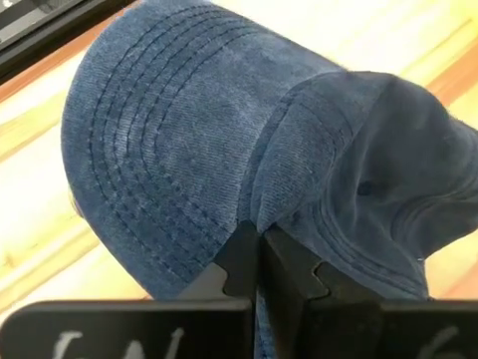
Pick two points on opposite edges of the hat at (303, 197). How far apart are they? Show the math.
Real span ≈ 17.5 cm
Endpoints: (66, 104), (436, 250)
Apparent span = √((436 - 66)² + (250 - 104)²) = 398 px
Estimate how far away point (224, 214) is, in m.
0.105
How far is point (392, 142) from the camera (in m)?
0.128
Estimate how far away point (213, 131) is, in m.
0.112
